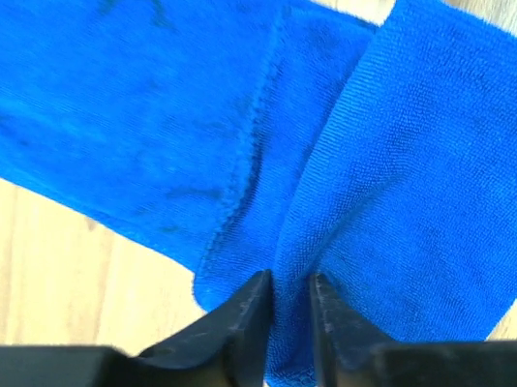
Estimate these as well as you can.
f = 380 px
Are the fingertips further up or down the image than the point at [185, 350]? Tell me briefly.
The fingertips are further up in the image.

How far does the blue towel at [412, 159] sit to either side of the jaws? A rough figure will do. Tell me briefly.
Best guess: 2 inches to the right.

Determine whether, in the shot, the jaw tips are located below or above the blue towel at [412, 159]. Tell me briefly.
In the shot, the jaw tips are below the blue towel at [412, 159].

